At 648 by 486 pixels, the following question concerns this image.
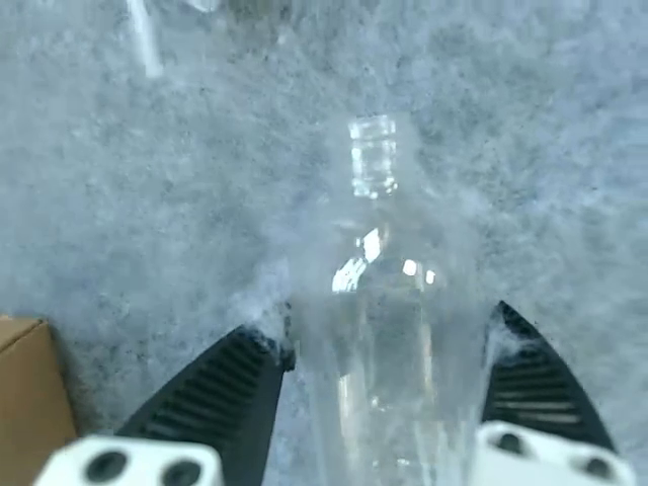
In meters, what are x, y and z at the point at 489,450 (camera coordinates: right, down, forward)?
(0.026, 0.033, 0.073)

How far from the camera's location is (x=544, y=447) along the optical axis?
7.3 centimetres

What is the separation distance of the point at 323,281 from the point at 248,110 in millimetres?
48

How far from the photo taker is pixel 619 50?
3.90 inches

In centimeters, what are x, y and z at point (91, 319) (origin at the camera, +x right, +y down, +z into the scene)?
(-7.2, 2.4, 14.3)

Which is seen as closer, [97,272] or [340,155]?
[340,155]

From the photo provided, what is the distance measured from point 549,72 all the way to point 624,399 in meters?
0.092

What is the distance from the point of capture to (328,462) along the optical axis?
14.6 cm

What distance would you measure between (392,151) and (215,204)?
49 millimetres

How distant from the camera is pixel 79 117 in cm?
12.1

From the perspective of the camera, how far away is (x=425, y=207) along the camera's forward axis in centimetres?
11.6

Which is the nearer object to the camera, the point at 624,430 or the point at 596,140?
the point at 596,140

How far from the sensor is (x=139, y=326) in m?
0.141

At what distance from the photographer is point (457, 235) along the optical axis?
11.7 centimetres

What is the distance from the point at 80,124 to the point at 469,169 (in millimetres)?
101

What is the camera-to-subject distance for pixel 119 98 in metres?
0.118

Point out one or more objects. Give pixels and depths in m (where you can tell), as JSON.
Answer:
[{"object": "uncapped clear bottle", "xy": [377, 294]}, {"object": "cardboard box", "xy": [26, 395], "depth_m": 0.130}]
